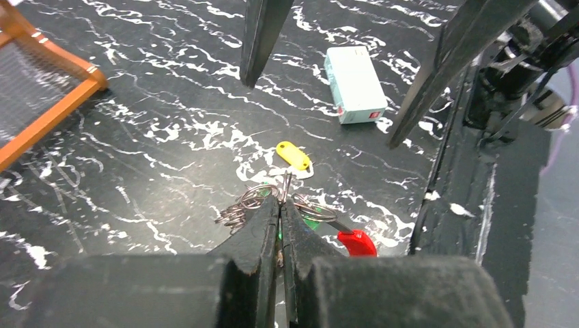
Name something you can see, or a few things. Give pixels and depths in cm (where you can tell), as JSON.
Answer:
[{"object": "keyring", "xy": [257, 199]}, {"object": "loose yellow key", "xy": [293, 154], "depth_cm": 37.2}]

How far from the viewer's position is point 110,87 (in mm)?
412

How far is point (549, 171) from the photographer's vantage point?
0.379 metres

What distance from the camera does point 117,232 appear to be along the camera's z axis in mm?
319

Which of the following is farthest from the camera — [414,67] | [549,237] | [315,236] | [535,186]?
[414,67]

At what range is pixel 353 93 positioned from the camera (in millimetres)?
384

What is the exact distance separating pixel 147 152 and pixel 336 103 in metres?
0.255

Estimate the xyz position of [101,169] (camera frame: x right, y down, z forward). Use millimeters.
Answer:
(-220, 4, 353)

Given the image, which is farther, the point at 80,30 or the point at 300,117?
the point at 80,30

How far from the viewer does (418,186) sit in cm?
36.1

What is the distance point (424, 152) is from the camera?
0.385m

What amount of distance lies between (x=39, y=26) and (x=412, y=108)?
59.5cm

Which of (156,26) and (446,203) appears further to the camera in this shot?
(156,26)

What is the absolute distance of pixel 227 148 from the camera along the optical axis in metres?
0.375

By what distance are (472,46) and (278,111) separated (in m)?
0.310

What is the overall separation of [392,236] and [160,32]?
0.456m

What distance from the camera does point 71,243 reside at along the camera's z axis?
1.022ft

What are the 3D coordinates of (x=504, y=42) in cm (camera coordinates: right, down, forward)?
(30.5, -17.1, 40.3)
